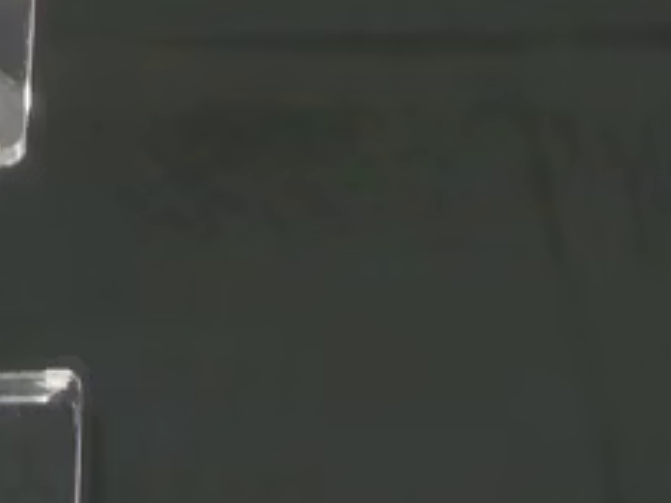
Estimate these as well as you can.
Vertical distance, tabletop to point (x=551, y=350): 0.0 centimetres
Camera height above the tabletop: 43.9 centimetres
